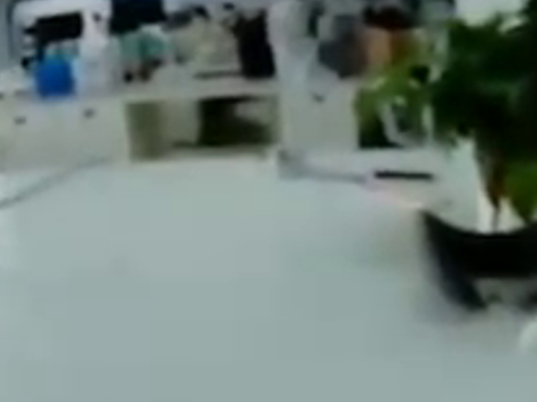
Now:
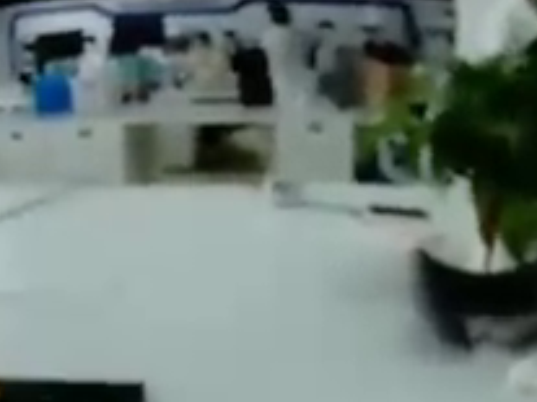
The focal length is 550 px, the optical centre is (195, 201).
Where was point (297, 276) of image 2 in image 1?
[304, 244]
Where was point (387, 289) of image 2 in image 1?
[395, 253]
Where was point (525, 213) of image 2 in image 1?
[530, 173]
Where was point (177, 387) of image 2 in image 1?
[187, 363]
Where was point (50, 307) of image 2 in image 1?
[59, 288]
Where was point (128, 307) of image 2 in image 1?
[137, 283]
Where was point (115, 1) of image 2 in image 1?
out of view
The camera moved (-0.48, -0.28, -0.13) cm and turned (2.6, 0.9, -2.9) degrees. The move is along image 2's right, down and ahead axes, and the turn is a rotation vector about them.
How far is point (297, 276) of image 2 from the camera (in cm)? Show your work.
Same point in image 1: (304, 244)
Lens distortion: small
Without the rotation = (304, 244) rotated by (-2.6, -0.9, 2.9) degrees = (293, 274)
Disparity in x = 293 − 297 = -4 px, too small to triangulate
Depth by eye ≈ 67.1 cm
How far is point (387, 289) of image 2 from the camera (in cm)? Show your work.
Same point in image 1: (395, 253)
Lens distortion: too large to triangulate
Depth by eye ≈ 61.5 cm
